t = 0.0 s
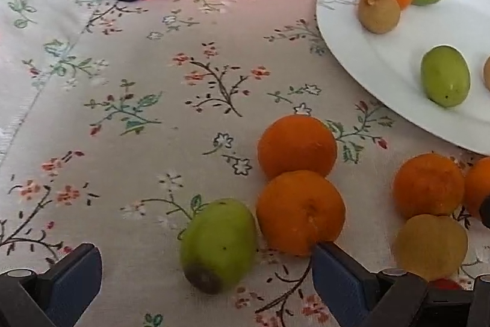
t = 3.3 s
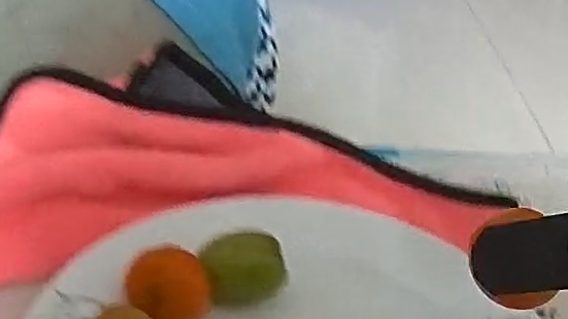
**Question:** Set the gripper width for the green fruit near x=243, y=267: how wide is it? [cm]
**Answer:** 3.0 cm

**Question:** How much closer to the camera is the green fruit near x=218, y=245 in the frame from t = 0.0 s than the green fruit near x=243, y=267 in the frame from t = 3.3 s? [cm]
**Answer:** 13.6 cm

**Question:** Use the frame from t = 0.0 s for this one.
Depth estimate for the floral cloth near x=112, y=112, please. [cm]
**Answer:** 22.8 cm

